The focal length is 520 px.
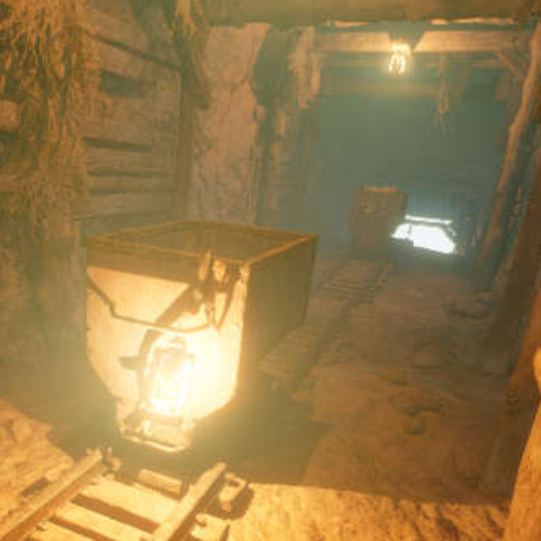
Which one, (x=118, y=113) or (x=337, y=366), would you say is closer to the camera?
(x=337, y=366)

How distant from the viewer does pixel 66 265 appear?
15.8 ft

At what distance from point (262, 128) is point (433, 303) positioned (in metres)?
4.67

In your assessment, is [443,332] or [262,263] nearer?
[262,263]

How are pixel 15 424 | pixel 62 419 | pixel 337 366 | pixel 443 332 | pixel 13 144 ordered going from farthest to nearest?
pixel 443 332, pixel 337 366, pixel 13 144, pixel 62 419, pixel 15 424

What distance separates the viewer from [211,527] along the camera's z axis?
107 inches

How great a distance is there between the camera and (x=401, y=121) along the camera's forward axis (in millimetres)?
18168

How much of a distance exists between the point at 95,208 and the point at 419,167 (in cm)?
1773

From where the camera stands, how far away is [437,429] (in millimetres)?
4610

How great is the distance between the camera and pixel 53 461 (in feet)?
11.1

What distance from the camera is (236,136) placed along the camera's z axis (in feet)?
32.7

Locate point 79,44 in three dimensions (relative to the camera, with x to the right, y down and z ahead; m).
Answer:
(-1.62, -1.85, 4.46)

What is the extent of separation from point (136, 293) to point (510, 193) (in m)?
8.01

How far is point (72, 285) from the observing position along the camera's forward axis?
5.30 meters

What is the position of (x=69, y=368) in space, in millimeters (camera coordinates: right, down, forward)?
(-1928, 942, 4710)

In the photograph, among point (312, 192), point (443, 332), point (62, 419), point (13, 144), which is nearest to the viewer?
point (62, 419)

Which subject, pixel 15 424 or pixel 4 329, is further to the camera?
pixel 4 329

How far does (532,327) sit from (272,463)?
193cm

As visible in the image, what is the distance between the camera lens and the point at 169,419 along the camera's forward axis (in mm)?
2554

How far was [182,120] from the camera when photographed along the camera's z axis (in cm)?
708

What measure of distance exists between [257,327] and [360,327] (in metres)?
4.25

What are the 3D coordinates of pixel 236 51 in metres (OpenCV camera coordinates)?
(-0.65, -3.59, 9.31)

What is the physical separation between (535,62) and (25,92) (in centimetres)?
774
